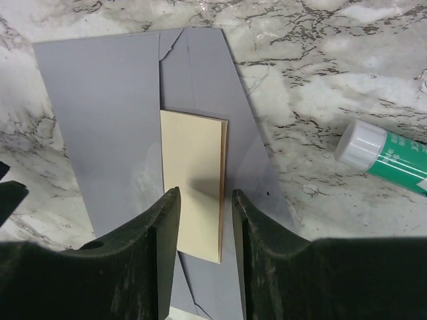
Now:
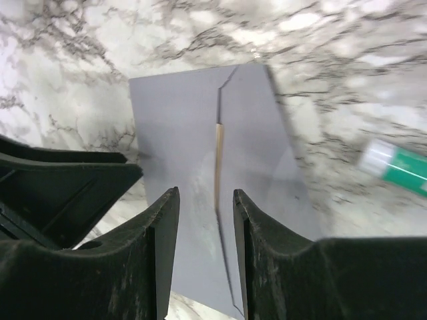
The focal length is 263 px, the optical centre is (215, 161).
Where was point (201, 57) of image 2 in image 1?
[127, 10]
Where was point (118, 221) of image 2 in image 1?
[55, 220]
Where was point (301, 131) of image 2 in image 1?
[266, 111]
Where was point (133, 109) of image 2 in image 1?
[46, 85]
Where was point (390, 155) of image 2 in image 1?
[380, 144]
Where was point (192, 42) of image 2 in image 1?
out of view
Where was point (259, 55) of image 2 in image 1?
[206, 7]
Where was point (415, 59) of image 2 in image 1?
[416, 12]
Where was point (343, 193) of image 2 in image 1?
[317, 184]
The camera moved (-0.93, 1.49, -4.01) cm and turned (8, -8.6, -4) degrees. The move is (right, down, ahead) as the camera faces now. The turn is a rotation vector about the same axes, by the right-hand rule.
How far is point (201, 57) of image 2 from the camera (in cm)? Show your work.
In image 1: (127, 10)
Lens distortion: small
With the camera's turn undone = (127, 10) rotated by (-8, 8.6, 4) degrees = (182, 56)
Disparity in x = 182 - 201 = -19 px
Pixels from centre = 182 - 215 = -33 px
Depth = (focal length * move right - pixels from centre * move ahead) / disparity = (263 * (-0.93) - (-33) * (-4.01)) / (-19) = (-244.59 - 132.33) / (-19) = -376.92 / (-19) = 19.8 cm
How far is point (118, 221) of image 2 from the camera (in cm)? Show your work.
In image 1: (55, 220)
Lens distortion: small
With the camera's turn undone = (55, 220) rotated by (-8, 8.6, 4) degrees = (95, 244)
Disparity in x = 95 - 118 = -23 px
Pixels from centre = 95 - 215 = -120 px
Depth = (focal length * move right - pixels from centre * move ahead) / disparity = (263 * (-0.93) - (-120) * (-4.01)) / (-23) = (-244.59 - 481.2) / (-23) = -725.79 / (-23) = 31.6 cm
